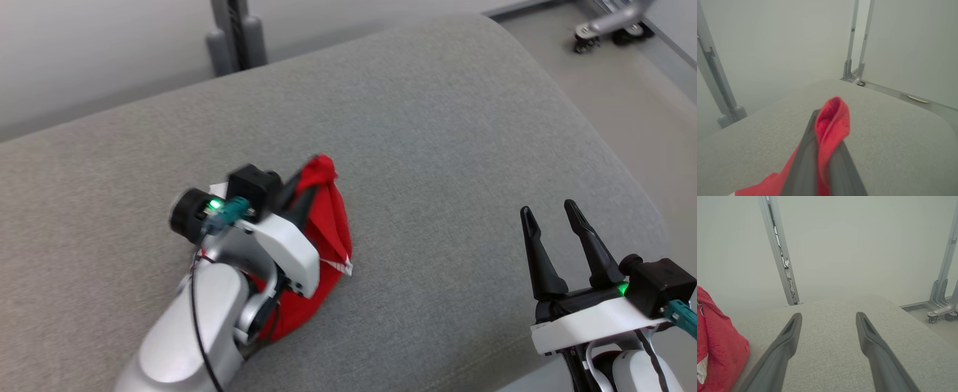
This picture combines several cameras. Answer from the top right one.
<question>How far does the camera sit from the surface at (744, 19)? In centimetres, please. A rough figure will do. Answer in JSON.</question>
<answer>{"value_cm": 50}</answer>
<question>Estimate depth: the surface at (873, 42). In centimetres, please. A rough figure will do. Answer in JSON.</question>
<answer>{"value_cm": 105}</answer>
<question>Find the distance between the surface at (810, 31) and the camera. In centimetres, please. A rough figure will do. Answer in JSON.</question>
<answer>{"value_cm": 78}</answer>
